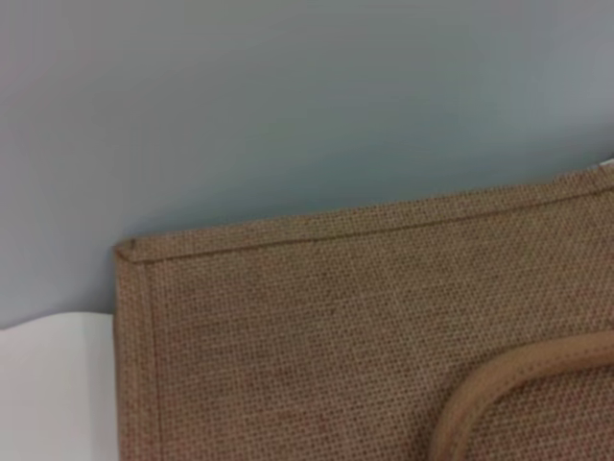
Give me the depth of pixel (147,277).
Approx. 23.1 centimeters

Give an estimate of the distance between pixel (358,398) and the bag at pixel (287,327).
Approx. 3.7 centimeters

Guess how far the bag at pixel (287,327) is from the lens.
Approx. 22.2 centimeters

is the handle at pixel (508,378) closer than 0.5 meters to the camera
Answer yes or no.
Yes

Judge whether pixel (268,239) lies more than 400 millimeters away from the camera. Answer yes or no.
No

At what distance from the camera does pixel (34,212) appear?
Approx. 21.5 centimeters

